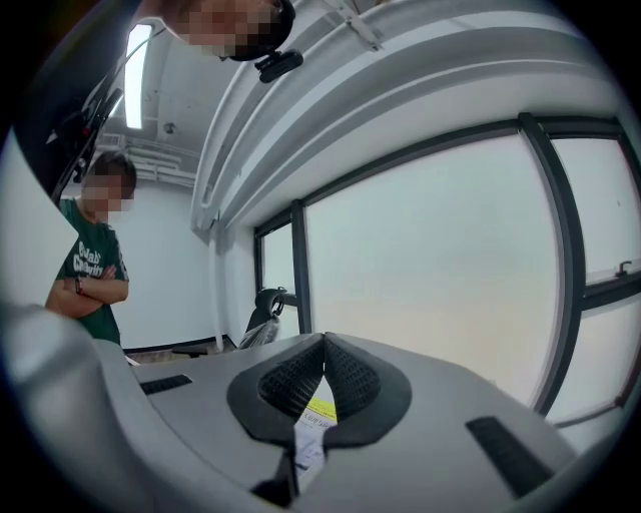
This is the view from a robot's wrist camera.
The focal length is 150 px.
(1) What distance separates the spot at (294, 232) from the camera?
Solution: 53.8 inches
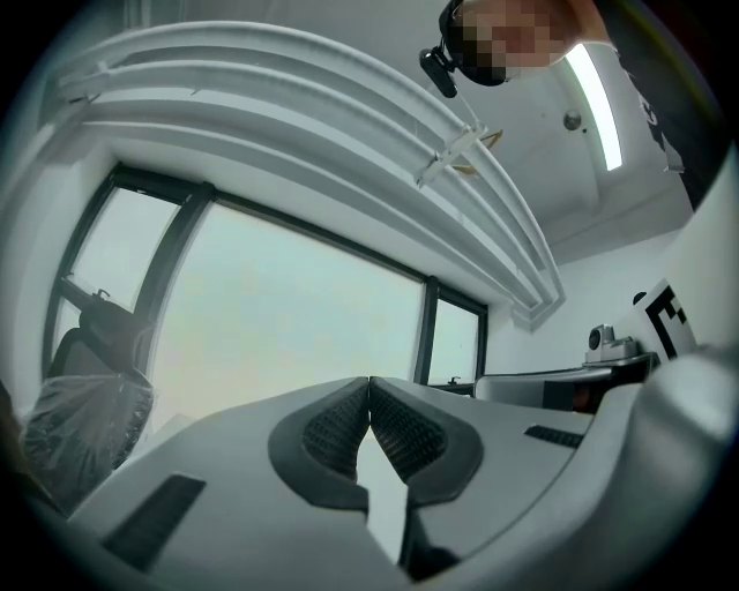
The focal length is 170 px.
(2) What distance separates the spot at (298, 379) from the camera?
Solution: 35.2 inches
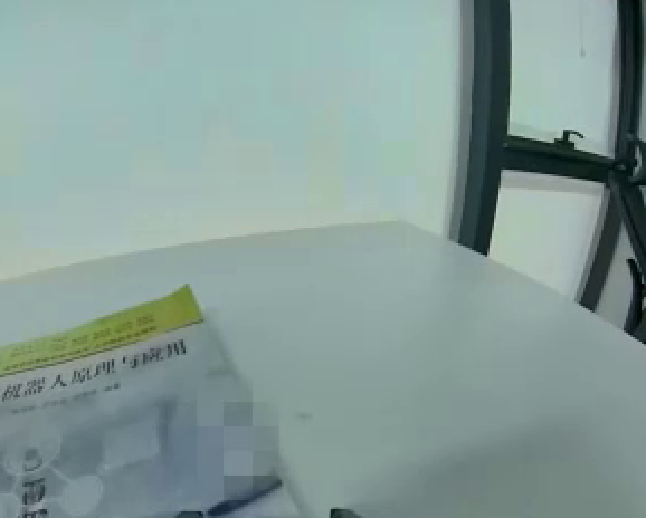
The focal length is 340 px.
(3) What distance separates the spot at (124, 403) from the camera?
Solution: 5.9 inches
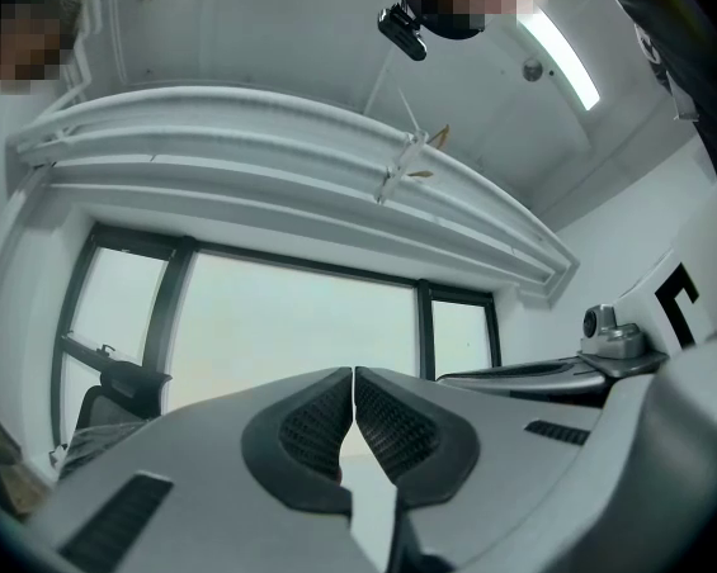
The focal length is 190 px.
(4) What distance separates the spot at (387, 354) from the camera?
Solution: 52.2 inches
